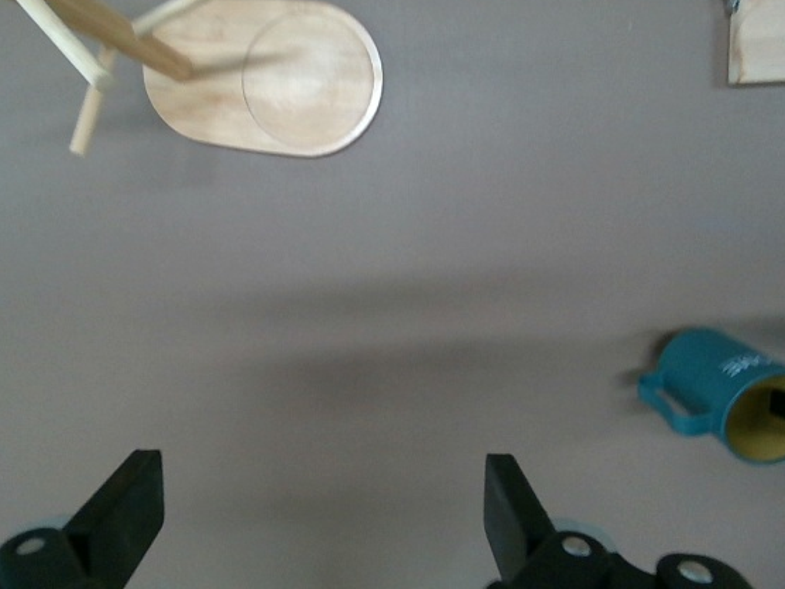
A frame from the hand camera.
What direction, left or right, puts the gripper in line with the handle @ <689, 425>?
Right
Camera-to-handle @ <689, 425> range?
432mm
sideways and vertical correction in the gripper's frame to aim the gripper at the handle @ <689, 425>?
272mm to the right; 97mm down
